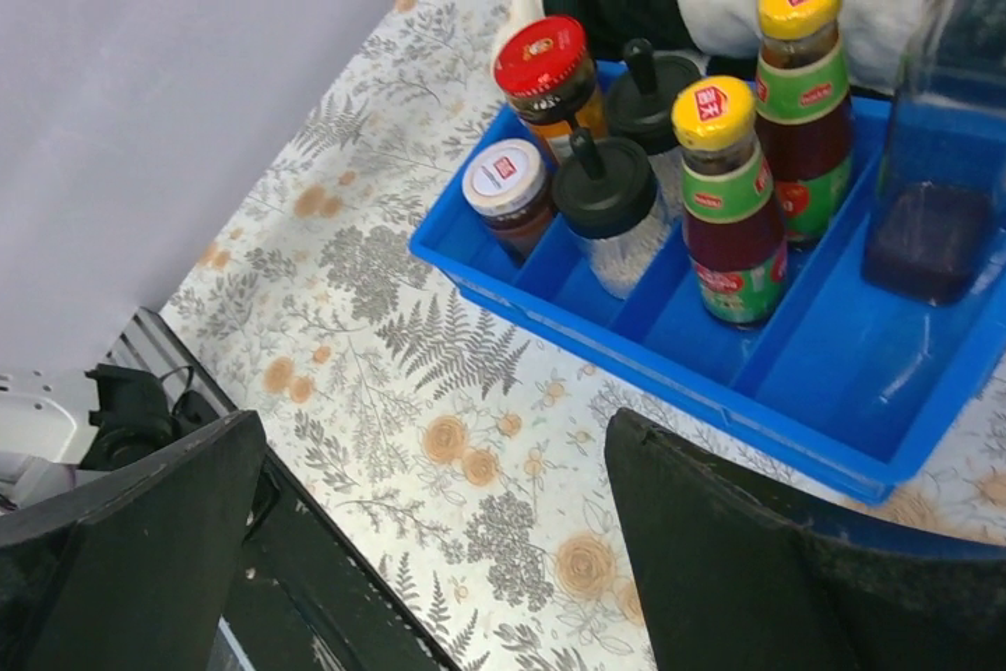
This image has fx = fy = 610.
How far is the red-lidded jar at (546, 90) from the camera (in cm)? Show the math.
True size ≈ 6.0 cm
Edges: (515, 108), (595, 65)
Size in the image = √((595 - 515)² + (108 - 65)²) = 91 px
Depth = focal length × true size / size in the image = 610 × 6.0 / 91 = 40.2 cm
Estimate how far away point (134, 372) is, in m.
0.53
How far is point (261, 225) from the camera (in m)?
0.74
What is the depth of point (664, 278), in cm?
41.3
